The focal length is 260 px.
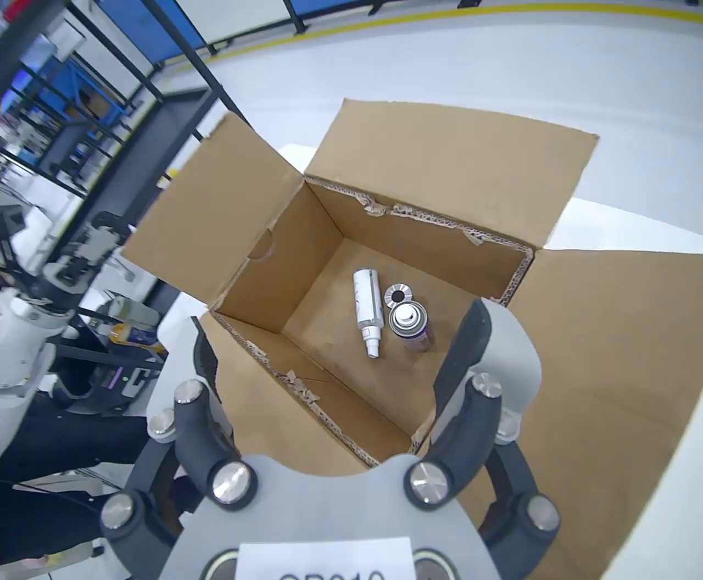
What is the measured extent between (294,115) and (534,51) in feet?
4.861

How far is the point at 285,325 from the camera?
0.480 metres

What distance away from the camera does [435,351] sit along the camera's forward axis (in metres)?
0.369

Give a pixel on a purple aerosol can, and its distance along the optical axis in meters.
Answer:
[409, 325], 0.299 meters

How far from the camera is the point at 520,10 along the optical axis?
1.435m

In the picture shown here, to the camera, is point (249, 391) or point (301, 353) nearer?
point (249, 391)

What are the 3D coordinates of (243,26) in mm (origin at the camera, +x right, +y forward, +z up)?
(-1062, 2498, 2594)

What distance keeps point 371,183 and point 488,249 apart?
15.1 cm

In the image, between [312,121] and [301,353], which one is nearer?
[301,353]

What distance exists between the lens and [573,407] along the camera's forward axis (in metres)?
0.147

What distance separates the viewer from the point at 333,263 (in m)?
0.492

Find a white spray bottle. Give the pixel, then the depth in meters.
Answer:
(367,310), 0.394 meters

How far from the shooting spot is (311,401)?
271mm

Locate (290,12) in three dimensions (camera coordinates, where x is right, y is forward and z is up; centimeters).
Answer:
(-51.9, 219.1, 240.2)

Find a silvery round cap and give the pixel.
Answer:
[398,295]

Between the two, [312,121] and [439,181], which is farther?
[312,121]

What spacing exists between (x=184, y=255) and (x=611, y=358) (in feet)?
1.344

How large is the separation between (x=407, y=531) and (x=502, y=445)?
4.5 centimetres

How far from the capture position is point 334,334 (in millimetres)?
436

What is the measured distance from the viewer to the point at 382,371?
1.268 feet
